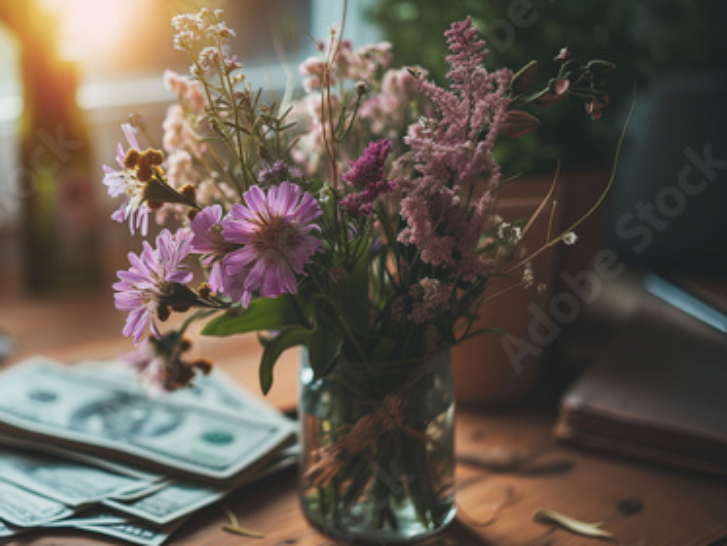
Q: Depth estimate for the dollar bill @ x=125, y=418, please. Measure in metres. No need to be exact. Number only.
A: 0.75
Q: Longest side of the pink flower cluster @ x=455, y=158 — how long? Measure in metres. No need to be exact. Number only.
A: 0.10
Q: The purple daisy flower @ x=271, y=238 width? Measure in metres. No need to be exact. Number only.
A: 0.05
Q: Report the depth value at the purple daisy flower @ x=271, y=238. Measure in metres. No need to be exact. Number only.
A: 0.57
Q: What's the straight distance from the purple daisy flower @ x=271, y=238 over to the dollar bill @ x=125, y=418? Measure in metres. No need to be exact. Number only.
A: 0.21
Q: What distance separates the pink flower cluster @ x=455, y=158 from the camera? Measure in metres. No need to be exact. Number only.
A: 0.58
